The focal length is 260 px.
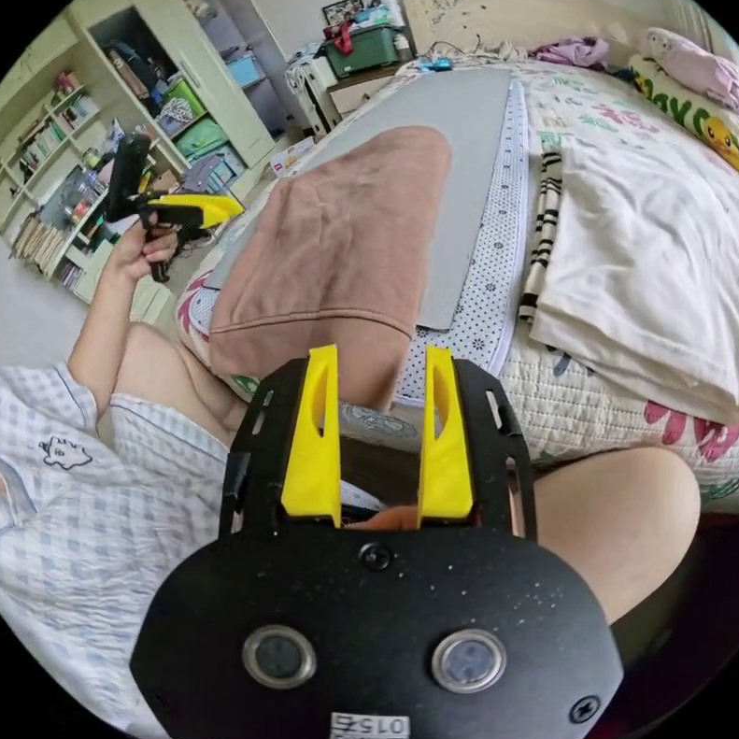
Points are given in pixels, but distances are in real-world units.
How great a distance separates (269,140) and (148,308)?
6.825ft

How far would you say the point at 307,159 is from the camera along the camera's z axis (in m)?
0.551

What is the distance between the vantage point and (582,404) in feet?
0.637

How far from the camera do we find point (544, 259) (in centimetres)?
22.5

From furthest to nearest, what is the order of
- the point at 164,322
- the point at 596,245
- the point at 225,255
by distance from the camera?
the point at 164,322 > the point at 225,255 > the point at 596,245

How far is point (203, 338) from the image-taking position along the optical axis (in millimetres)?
377

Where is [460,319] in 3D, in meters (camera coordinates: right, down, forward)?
(0.086, -0.047, 0.238)

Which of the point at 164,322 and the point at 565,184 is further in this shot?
the point at 164,322

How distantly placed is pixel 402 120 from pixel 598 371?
755 mm

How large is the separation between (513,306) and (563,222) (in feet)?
0.465

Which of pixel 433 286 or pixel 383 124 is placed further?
pixel 383 124

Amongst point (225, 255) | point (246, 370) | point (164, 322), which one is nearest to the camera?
point (246, 370)

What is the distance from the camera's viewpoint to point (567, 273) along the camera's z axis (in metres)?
0.204

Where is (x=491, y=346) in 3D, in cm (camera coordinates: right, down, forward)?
(11.1, -2.0, 22.3)

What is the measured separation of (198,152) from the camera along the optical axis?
5.114ft

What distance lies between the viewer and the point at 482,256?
249 mm

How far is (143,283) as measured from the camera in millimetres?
1619

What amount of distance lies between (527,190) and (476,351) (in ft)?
0.857

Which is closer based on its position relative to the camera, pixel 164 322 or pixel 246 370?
pixel 246 370

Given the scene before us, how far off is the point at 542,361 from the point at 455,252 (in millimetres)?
146

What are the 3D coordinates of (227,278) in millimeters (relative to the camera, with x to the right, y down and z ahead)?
(-234, -145, 382)

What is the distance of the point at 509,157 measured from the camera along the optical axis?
308mm

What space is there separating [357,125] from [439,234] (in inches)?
25.41
